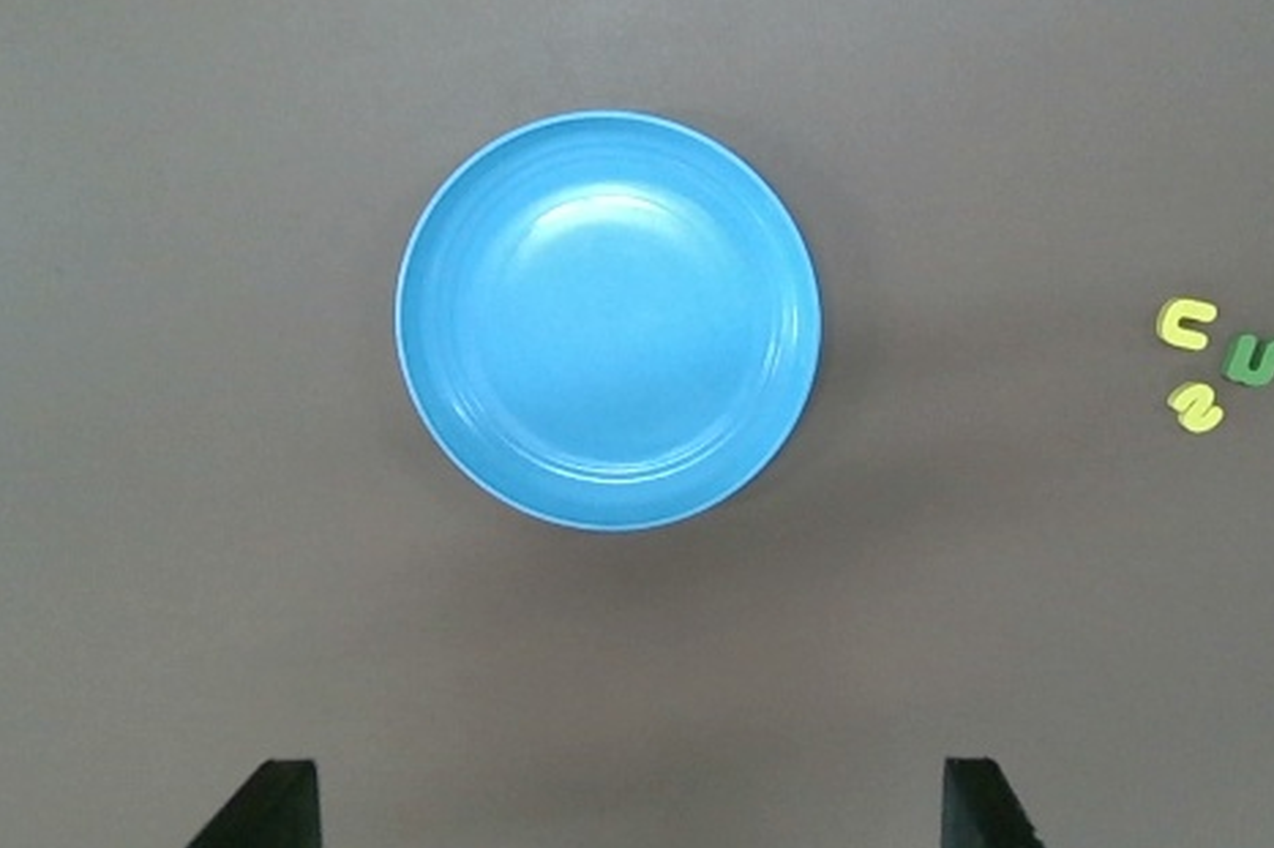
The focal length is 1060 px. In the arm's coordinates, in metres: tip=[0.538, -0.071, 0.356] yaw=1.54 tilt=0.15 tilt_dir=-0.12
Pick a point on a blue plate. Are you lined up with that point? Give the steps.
Blue plate: pixel (612, 301)
Going straight down, the gripper lands at: (689, 334)
Error right in the picture ~ -0.037 m
Error up in the picture ~ 0.017 m
Picture right, in the arm's axes = (cos(yaw), sin(yaw)) = (cos(1.54), sin(1.54)) = (0.031, 1.000)
Picture up, in the arm's axes = (-sin(yaw), cos(yaw)) = (-1.000, 0.031)
Move = error right * picture right + error up * picture up = -0.037 * (0.031, 1.000) + 0.017 * (-1.000, 0.031) = (-0.018, -0.036) m
Target = tip + move = (0.538, -0.071) + (-0.018, -0.036) = (0.520, -0.107) m
Length of the move = sqrt((-0.018)**2 + (-0.036)**2) = 0.040 m
Lined up (within 0.02 m)? 0.040 >= 0.02, so no
